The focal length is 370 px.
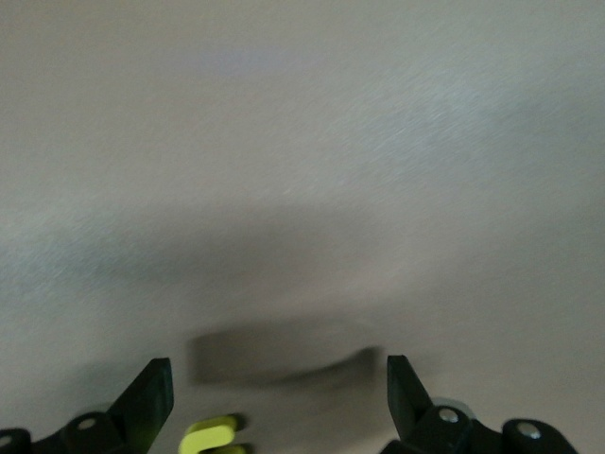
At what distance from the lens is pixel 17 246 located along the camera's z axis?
15.2cm

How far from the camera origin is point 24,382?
15.6cm

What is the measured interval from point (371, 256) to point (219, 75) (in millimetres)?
99

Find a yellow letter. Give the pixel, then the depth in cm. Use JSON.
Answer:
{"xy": [210, 436], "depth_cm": 15.3}

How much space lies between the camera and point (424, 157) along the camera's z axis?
0.15 metres

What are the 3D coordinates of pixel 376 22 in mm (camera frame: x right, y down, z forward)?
(30, -85, 150)

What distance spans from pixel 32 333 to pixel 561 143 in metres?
0.24

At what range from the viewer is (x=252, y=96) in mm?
150

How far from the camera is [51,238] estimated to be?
152mm

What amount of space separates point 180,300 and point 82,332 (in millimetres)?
44

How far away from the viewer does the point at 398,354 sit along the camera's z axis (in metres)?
0.16

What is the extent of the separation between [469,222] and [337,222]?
57 millimetres

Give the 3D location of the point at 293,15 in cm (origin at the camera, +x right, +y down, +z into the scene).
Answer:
(-0.4, -8.7, 14.8)

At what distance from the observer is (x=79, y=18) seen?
0.479ft

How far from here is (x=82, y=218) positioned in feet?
0.50
